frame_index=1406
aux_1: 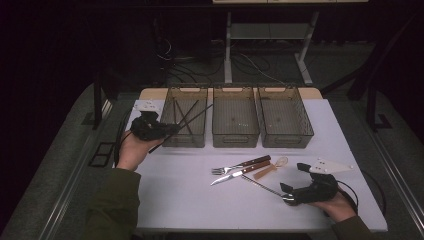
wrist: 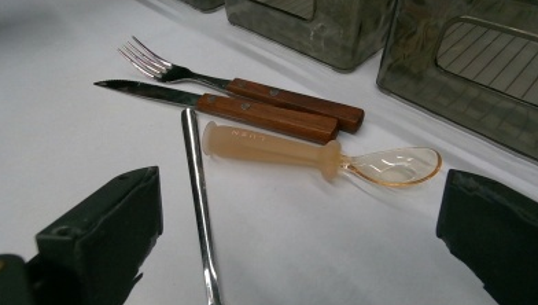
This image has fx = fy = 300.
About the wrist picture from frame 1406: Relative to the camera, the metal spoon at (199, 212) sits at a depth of sixteen centimetres.
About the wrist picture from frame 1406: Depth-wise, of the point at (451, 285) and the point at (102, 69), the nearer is the point at (451, 285).
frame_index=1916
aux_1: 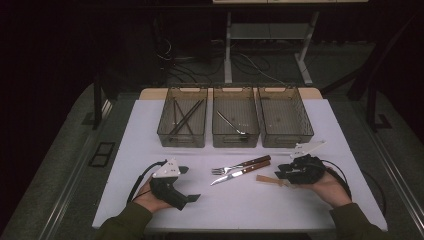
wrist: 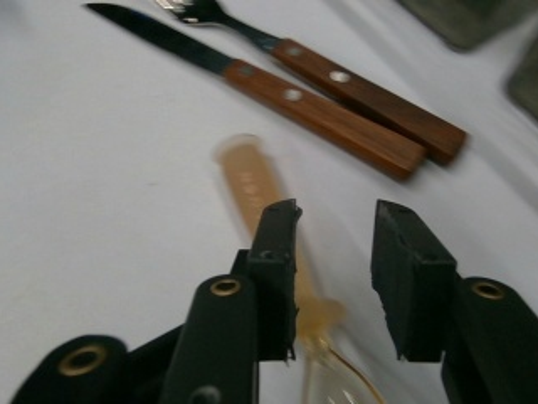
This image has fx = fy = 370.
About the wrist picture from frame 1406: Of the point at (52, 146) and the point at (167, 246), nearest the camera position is the point at (167, 246).
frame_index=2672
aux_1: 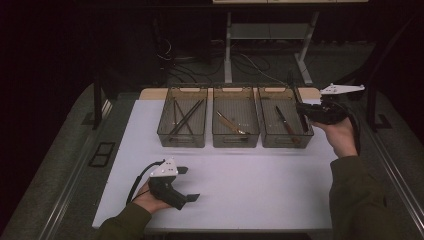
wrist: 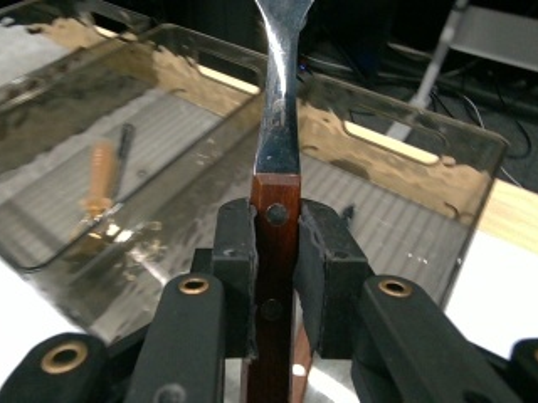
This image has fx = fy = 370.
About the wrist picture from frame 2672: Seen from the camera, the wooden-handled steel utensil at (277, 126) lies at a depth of nine centimetres.
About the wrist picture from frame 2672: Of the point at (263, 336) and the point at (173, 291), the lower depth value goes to the point at (173, 291).
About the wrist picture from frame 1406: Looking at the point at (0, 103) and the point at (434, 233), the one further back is the point at (0, 103).
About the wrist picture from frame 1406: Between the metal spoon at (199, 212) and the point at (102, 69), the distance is eighteen centimetres.
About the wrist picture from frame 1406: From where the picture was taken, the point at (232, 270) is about fourteen centimetres away.
